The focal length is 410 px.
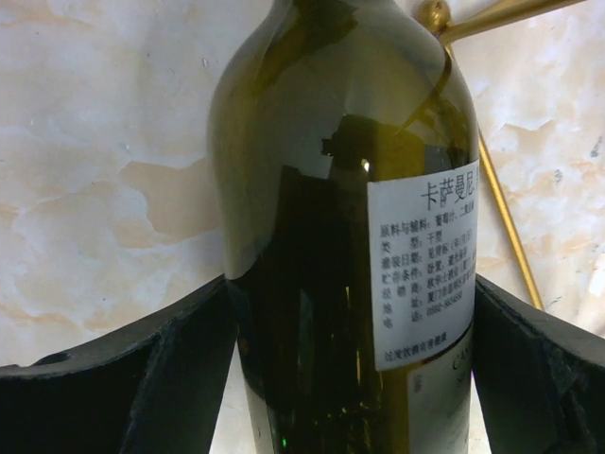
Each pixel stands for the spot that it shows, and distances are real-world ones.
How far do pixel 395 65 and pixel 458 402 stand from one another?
0.09 meters

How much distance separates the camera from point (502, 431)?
101 millimetres

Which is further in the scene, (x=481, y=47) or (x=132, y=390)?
(x=481, y=47)

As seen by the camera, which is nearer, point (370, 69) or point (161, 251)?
point (370, 69)

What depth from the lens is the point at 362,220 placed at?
0.09 meters

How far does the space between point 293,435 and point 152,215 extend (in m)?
0.09

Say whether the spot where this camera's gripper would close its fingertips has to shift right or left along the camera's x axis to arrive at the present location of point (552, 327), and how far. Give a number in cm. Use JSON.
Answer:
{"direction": "right", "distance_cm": 4.0}

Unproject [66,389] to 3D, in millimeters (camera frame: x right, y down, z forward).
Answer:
(-33, 23, 62)

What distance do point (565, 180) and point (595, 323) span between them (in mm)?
94

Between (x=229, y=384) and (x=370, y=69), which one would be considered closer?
(x=370, y=69)

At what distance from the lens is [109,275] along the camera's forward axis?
149 millimetres

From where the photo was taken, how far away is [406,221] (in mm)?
86

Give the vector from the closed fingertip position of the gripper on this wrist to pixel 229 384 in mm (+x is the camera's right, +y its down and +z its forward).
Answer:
(-46, 45, 23)

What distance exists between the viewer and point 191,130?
142 millimetres

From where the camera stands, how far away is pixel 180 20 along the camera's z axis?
0.13 m

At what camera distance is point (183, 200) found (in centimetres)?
14.8

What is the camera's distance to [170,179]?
0.475 feet

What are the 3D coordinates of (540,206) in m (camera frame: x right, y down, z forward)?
(0.115, -0.010, 0.185)

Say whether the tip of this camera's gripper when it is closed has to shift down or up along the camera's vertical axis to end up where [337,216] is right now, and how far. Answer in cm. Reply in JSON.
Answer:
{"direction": "up", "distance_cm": 2.2}

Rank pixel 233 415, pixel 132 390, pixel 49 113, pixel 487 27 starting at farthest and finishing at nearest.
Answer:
pixel 233 415, pixel 487 27, pixel 49 113, pixel 132 390

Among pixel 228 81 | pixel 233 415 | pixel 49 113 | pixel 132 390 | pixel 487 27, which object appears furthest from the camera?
pixel 233 415

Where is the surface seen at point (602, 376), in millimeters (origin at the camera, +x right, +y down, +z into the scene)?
(47, 24, 59)

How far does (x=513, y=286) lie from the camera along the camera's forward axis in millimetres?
193

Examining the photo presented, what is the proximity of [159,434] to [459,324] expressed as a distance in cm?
7.4

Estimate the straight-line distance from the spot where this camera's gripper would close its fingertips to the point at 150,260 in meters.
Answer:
0.07

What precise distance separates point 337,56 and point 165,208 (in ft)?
0.29
